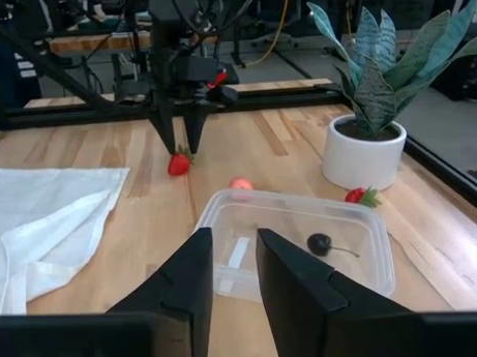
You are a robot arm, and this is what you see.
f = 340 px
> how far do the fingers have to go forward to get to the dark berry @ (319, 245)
about 20.8 centimetres
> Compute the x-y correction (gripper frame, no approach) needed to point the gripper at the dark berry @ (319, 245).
right by 10.1 centimetres; down by 12.4 centimetres
